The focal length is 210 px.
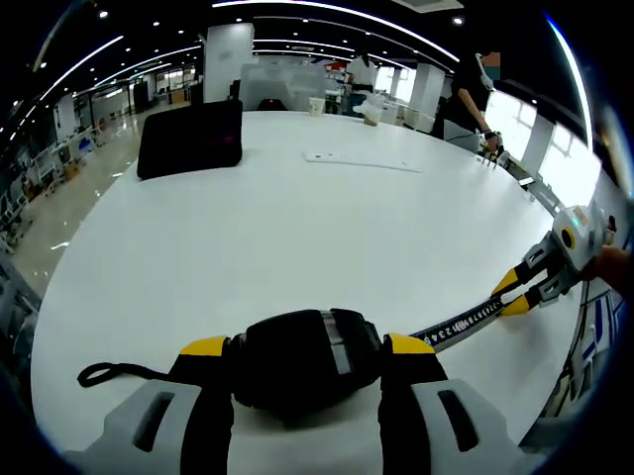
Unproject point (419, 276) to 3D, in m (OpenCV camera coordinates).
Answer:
(0.129, 0.042, 0.225)

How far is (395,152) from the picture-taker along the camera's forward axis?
557 mm

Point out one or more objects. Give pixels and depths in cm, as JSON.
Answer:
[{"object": "black tape measure case", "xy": [306, 360], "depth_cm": 7.6}]

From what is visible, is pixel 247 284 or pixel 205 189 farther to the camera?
pixel 205 189

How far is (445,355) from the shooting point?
15.3 cm

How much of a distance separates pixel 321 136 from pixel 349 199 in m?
0.349

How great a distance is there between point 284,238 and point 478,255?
313 mm

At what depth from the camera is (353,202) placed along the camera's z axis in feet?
1.044

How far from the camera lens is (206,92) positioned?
3.209m

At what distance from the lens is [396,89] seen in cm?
485.4

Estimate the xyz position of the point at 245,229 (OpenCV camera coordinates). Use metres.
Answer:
(-0.083, -0.015, 0.250)

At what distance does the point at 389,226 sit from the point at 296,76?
0.990 meters

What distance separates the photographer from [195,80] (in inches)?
133.46

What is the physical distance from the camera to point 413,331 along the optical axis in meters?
0.174

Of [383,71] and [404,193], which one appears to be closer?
[404,193]

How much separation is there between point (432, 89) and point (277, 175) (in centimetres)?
634.1

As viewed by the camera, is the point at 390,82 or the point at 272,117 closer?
the point at 272,117

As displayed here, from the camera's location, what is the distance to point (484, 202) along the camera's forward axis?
441 mm
